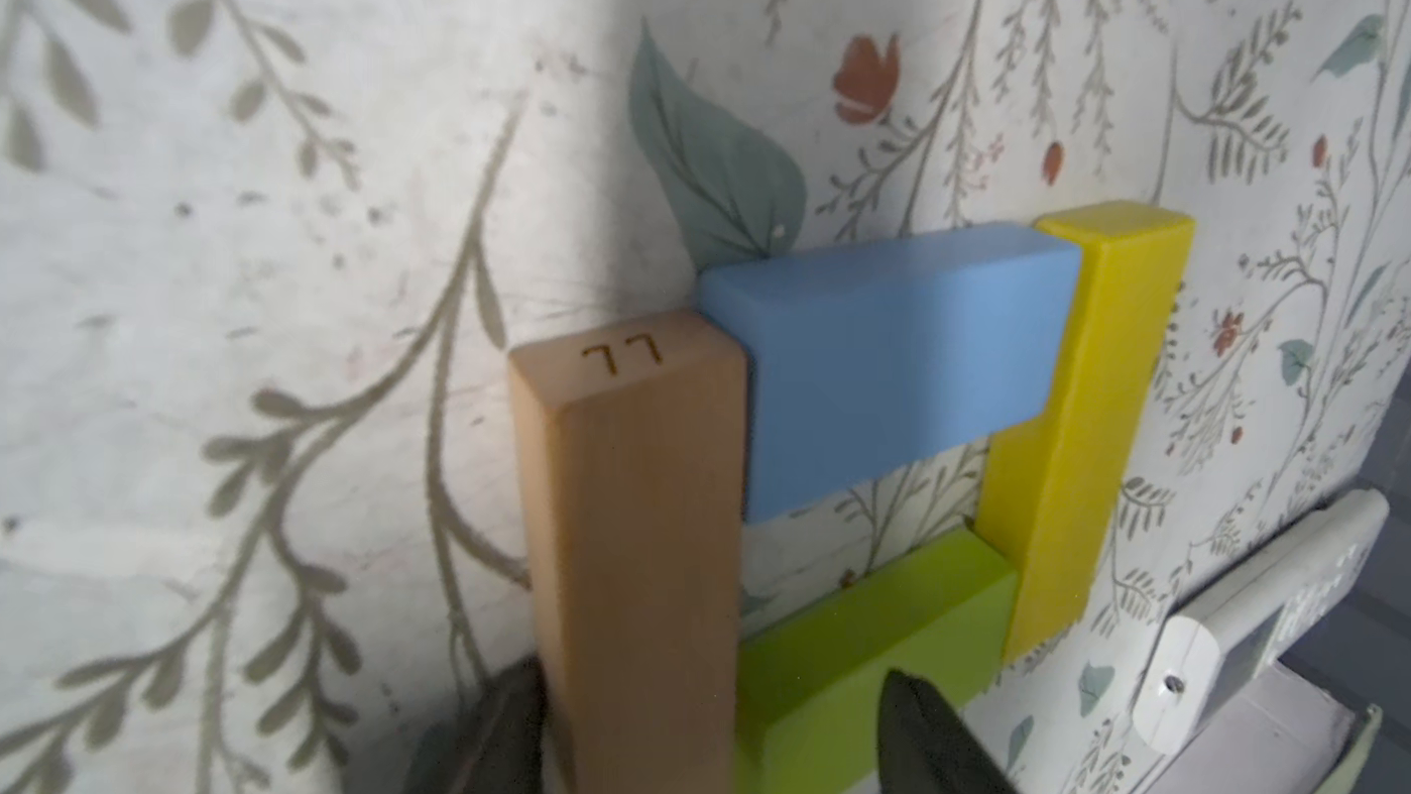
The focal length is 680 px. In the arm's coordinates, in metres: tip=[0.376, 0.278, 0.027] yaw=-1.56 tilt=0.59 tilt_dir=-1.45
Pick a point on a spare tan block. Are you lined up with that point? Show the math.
Spare tan block: at (630, 571)
Spot straight below the gripper: (720, 708)
Gap right in the image ≈ -0.013 m
Gap up in the image ≈ 0.029 m
Image right, in the arm's axes = (cos(yaw), sin(yaw)) = (cos(-1.56), sin(-1.56)) = (0.011, -1.000)
Image up, in the arm's axes = (-sin(yaw), cos(yaw)) = (1.000, 0.011)
Move = gap right * image right + gap up * image up = -0.013 * (0.011, -1.000) + 0.029 * (1.000, 0.011) = (0.029, 0.013) m
Target = tip + move = (0.376, 0.278) + (0.029, 0.013) = (0.405, 0.291) m
Length of the move = sqrt(0.029^2 + 0.013^2) = 0.032 m
Lined up (within 0.02 m)? 0.032 >= 0.02, so no
